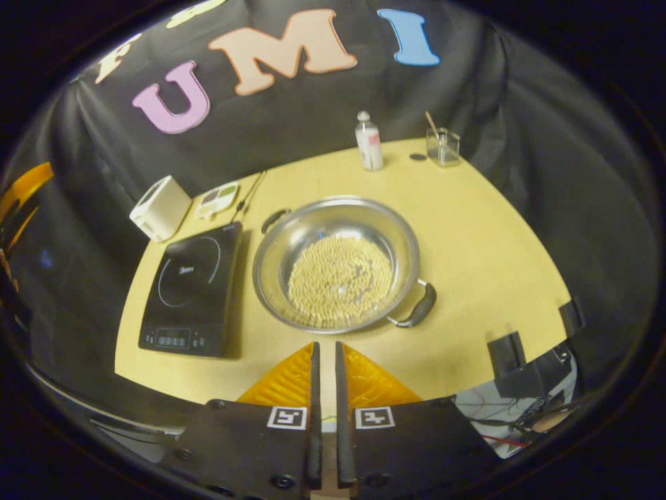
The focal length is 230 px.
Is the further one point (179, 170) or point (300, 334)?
point (179, 170)

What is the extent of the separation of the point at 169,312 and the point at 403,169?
701 millimetres

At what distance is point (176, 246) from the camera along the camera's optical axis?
1.541 ft

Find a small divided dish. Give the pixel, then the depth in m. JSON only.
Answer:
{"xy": [216, 198], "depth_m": 0.663}

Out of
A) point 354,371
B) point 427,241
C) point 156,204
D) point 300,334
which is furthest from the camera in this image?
point 156,204

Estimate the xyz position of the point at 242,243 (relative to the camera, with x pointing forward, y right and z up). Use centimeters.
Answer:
(51.2, -22.2, 1.9)

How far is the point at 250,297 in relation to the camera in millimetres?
405

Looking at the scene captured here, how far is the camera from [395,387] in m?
0.084

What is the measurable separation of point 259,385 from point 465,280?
1.179ft

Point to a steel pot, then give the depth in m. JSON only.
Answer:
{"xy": [336, 262], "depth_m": 0.415}

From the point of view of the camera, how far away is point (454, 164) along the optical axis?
525mm

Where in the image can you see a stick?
(431, 121)

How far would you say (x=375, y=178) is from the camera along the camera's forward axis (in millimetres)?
559

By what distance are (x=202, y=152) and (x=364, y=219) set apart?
23.95 inches

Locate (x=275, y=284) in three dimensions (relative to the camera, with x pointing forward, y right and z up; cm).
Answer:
(37.3, -10.0, -6.8)

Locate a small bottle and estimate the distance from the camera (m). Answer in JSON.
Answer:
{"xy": [369, 142], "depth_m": 0.482}

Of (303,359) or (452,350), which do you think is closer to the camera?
(303,359)

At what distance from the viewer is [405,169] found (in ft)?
1.855

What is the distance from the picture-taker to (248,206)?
61.0 cm

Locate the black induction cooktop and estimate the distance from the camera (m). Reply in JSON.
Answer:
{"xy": [190, 287], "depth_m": 0.375}

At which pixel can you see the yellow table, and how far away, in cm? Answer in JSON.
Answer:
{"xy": [492, 236], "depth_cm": 36.9}

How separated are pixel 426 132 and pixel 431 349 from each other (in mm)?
739

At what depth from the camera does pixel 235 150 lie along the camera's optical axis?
614mm
